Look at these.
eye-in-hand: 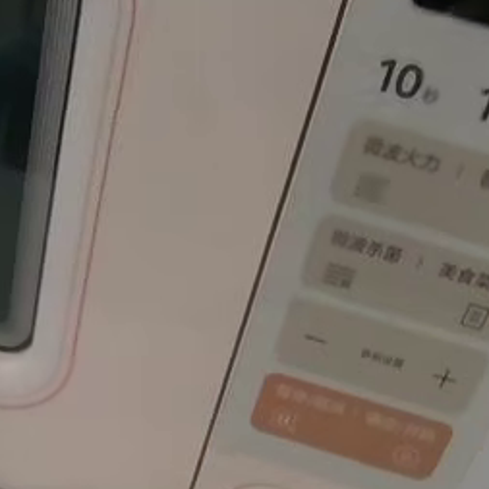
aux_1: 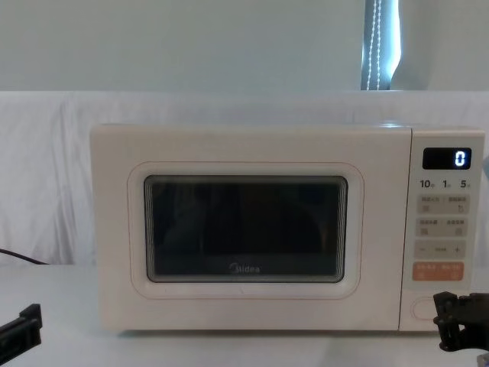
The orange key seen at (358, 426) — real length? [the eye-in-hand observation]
Approximately 5.9 cm.

